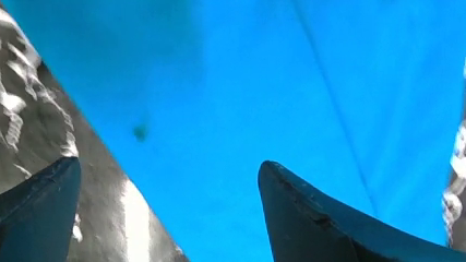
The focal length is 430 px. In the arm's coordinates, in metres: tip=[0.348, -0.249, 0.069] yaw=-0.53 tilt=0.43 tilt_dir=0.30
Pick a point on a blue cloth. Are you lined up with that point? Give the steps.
Blue cloth: at (237, 8)
Where the gripper would land: (137, 98)
Error right in the image ≈ 0.043 m
Error up in the image ≈ 0.040 m
Image right, in the arm's axes = (cos(yaw), sin(yaw)) = (cos(-0.53), sin(-0.53)) = (0.863, -0.506)
Image up, in the arm's axes = (-sin(yaw), cos(yaw)) = (0.506, 0.863)
Move = error right × image right + error up × image up = 0.043 × (0.863, -0.506) + 0.040 × (0.506, 0.863) = (0.057, 0.013) m
New position = tip + move = (0.348, -0.249) + (0.057, 0.013) = (0.405, -0.236) m
Distance to move = √(0.057² + 0.013²) = 0.058 m
Lined up (within 0.02 m)? 0.058 ≥ 0.02, so no
